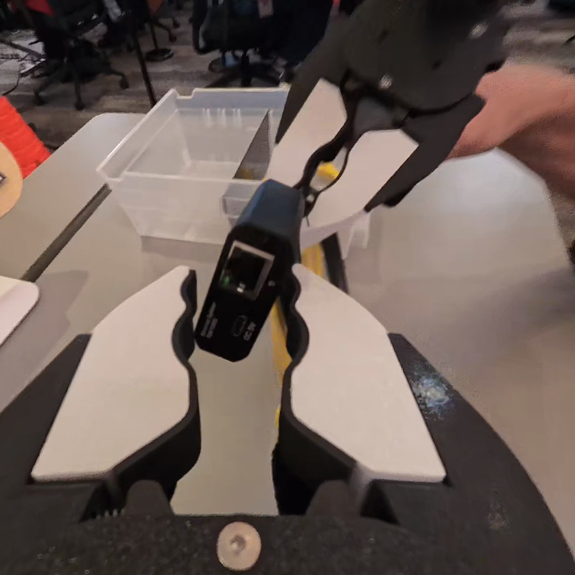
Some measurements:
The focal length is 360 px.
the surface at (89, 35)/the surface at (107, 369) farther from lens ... The surface at (89, 35).
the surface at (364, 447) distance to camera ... 0.067 m.
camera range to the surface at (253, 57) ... 2.150 m.
